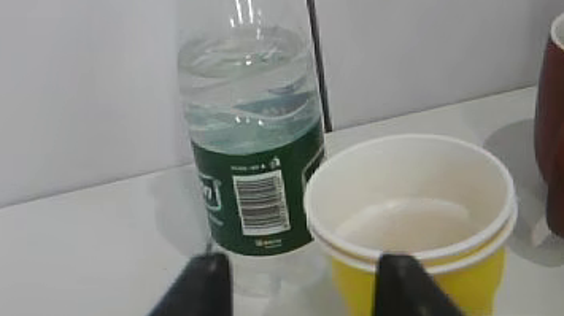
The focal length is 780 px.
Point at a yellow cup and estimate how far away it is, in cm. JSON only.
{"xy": [428, 196], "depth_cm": 30.4}
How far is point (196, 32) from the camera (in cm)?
32.2
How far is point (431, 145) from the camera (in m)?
0.30
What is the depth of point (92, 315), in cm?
35.8
